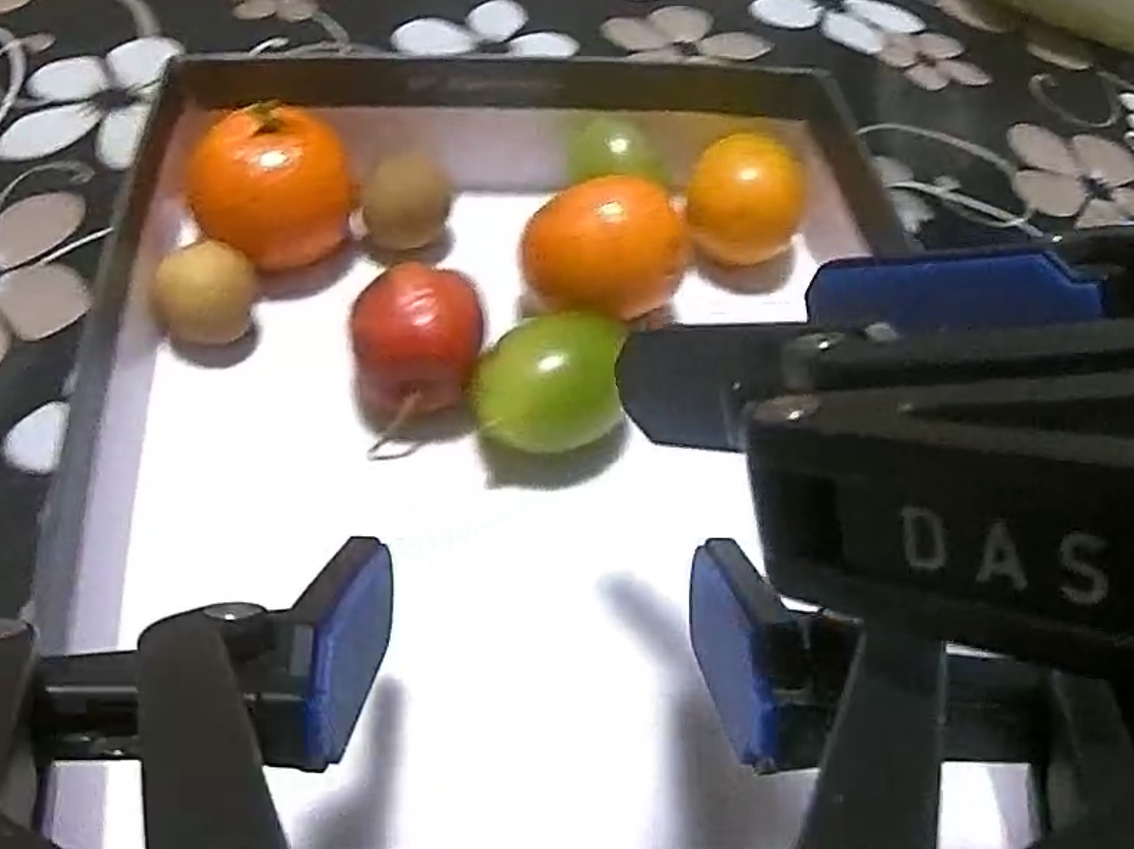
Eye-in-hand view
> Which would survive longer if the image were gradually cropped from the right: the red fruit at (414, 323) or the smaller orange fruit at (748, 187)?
the red fruit
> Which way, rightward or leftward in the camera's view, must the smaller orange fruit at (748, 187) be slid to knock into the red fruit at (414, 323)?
leftward
